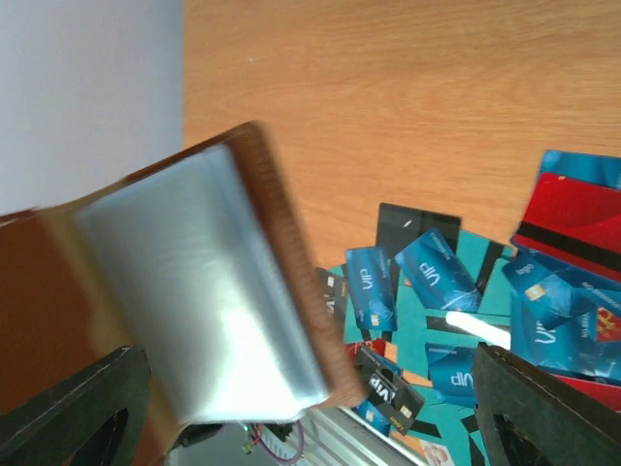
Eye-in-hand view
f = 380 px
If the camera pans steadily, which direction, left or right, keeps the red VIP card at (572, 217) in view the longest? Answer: Right.
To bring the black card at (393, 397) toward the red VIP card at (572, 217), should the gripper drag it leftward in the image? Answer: No.
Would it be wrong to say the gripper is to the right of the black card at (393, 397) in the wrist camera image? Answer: Yes.
